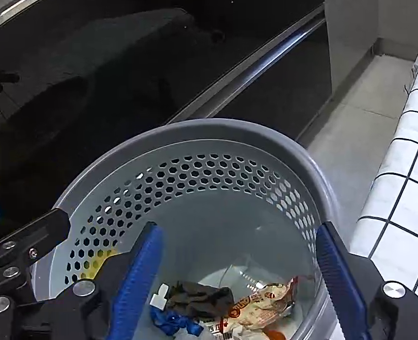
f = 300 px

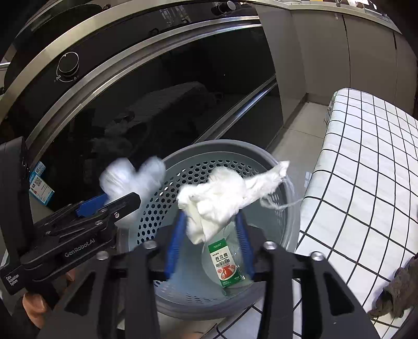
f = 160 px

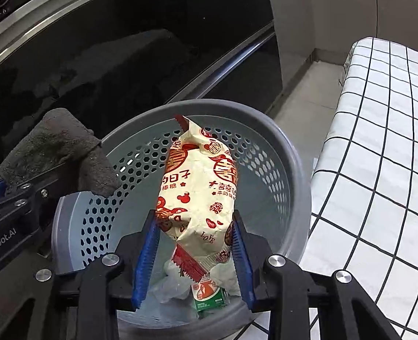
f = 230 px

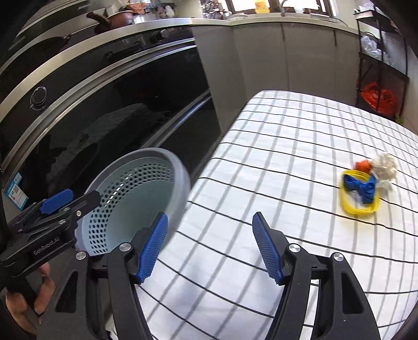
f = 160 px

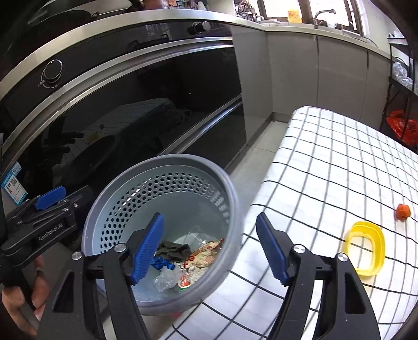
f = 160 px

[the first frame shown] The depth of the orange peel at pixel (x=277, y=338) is thirty-three centimetres.
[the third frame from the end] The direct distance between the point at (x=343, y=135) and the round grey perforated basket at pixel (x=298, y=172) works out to nine centimetres.
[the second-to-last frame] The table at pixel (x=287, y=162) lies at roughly twenty-four centimetres from the camera.
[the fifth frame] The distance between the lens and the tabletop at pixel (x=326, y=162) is twenty-four centimetres.
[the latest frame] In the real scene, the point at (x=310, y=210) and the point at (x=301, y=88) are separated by one hundred nine centimetres, point to point.
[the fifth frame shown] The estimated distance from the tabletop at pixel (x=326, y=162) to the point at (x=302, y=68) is ninety-six centimetres.
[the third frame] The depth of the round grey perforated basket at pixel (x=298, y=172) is seventeen centimetres.
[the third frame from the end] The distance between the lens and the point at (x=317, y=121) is eighty-two centimetres.
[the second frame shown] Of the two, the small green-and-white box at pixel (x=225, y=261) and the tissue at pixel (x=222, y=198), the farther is the small green-and-white box.
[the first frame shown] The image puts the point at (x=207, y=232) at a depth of thirty-nine centimetres.
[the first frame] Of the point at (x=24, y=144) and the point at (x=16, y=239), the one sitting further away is the point at (x=24, y=144).
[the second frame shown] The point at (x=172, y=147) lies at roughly thirty-nine centimetres from the camera.
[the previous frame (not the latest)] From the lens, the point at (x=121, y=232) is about thirty-seven centimetres away.
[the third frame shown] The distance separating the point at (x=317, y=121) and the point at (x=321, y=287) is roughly eighty-eight centimetres.
